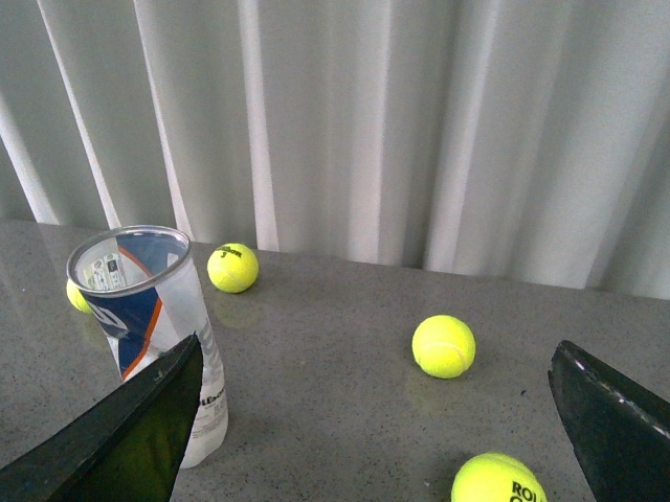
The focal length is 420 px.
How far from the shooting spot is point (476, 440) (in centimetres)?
39.5

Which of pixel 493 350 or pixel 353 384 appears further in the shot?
pixel 493 350

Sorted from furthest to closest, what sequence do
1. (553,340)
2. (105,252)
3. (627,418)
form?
(553,340) → (105,252) → (627,418)

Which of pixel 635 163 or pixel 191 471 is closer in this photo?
pixel 191 471

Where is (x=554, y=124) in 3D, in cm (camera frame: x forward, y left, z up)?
(53.2, -28.1, 16.9)

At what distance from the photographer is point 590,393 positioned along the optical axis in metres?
0.09

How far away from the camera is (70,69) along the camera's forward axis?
1.917 feet

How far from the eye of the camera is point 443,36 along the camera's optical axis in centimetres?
50.6

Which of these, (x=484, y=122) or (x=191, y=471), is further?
(x=484, y=122)

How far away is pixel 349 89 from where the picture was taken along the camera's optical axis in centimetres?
55.1

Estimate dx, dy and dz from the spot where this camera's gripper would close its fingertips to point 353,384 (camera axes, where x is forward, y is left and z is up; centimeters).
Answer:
(35.3, -1.1, -11.7)

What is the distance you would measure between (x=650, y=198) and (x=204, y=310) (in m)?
0.60

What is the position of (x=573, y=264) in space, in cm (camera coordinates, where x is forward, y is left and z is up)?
(61.0, -35.0, -1.2)

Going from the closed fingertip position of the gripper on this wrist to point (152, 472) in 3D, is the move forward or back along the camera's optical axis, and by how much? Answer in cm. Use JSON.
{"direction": "back", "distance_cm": 2.1}

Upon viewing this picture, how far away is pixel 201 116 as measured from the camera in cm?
61.6

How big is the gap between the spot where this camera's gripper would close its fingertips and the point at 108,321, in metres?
0.23

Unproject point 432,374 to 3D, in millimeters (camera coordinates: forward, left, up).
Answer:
(452, -106, -129)

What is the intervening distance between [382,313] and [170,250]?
0.33m

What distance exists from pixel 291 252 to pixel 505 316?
1.131 feet

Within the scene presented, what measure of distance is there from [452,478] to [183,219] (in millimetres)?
560

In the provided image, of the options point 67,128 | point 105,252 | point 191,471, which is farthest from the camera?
point 67,128

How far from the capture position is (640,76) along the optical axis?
47.2 centimetres

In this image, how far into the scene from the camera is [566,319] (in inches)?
22.03

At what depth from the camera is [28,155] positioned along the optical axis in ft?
2.25

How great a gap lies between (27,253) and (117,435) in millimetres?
778

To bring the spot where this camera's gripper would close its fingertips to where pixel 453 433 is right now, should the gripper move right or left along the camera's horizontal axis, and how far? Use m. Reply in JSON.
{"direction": "right", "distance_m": 0.107}

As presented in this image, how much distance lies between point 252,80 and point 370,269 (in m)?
0.32
